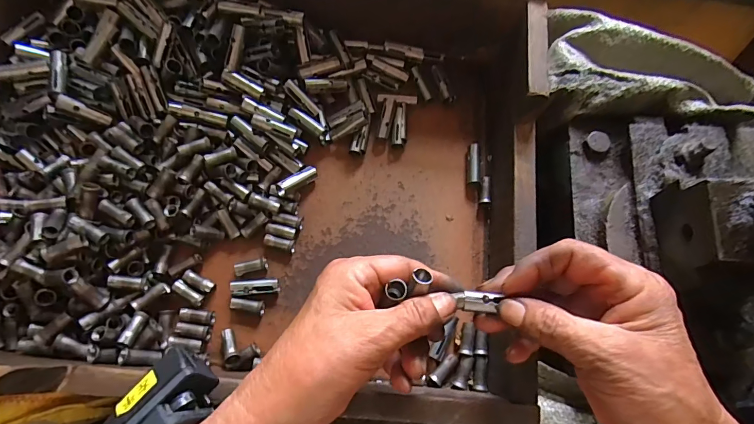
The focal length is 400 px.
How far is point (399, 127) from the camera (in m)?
0.358
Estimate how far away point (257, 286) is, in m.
0.311
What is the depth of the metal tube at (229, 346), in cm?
30.0
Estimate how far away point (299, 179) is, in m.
0.331
